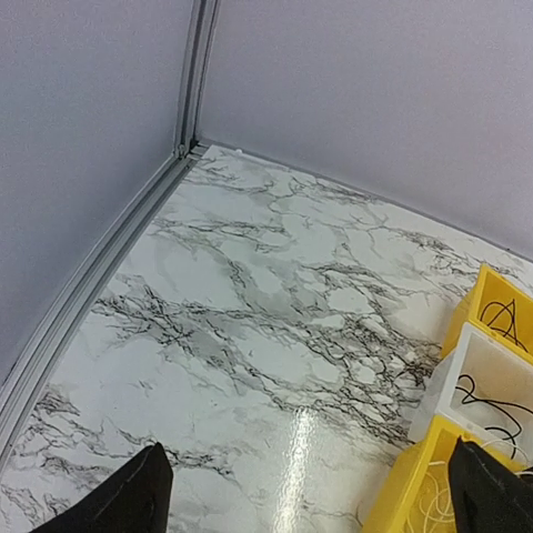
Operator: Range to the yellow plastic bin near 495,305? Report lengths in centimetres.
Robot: 44.5 cm
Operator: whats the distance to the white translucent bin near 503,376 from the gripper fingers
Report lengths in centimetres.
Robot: 35.2 cm
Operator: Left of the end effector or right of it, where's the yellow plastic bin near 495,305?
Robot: Right
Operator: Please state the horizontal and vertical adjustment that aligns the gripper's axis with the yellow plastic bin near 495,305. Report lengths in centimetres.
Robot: Right 24.4 cm / down 13.6 cm
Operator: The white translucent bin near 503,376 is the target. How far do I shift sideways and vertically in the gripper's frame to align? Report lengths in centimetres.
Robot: Right 21.5 cm / down 16.8 cm
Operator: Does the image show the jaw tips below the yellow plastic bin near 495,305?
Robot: Yes
